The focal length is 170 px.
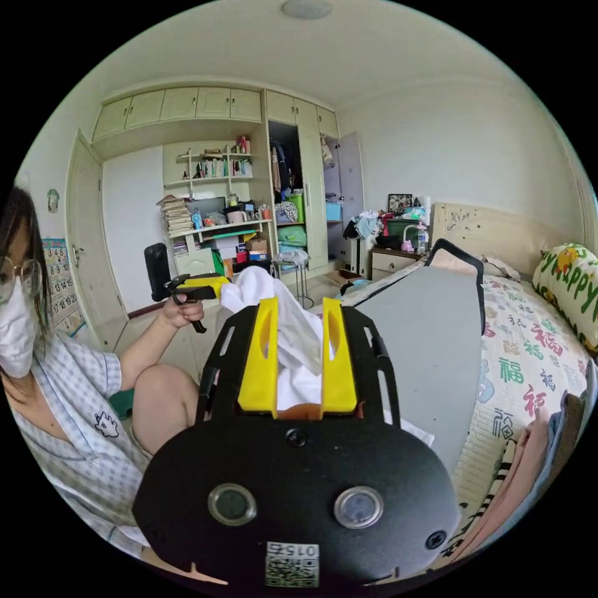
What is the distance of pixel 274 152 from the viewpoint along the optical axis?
220.0 centimetres

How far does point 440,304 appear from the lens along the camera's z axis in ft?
2.475

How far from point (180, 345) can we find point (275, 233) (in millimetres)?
2126

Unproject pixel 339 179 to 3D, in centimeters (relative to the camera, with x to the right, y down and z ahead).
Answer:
(84.7, -255.2, 306.1)

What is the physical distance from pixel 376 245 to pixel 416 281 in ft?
5.094

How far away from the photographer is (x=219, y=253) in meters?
2.635

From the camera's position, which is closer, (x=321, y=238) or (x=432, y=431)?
(x=432, y=431)

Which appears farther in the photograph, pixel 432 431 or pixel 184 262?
pixel 184 262

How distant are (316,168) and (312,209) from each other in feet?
2.678

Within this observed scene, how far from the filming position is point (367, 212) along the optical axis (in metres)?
2.428

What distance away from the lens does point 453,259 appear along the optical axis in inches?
55.38

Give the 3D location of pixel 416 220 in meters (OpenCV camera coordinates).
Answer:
(1.554, -1.091, 1.861)

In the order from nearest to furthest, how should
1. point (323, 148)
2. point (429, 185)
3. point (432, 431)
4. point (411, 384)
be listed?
point (432, 431), point (411, 384), point (429, 185), point (323, 148)

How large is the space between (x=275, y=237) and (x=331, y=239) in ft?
4.914

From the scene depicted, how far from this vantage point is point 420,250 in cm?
200.2

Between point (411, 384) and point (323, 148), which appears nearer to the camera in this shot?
point (411, 384)

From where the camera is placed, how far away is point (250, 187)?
2746mm

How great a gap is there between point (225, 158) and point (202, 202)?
910mm

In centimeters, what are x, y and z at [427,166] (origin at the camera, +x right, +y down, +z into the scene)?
(195.8, -207.8, 174.5)

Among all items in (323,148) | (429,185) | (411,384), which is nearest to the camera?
(411,384)

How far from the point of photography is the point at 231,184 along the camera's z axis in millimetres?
2561

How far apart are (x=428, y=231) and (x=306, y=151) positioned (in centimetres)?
243.2

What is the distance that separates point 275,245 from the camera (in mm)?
2774
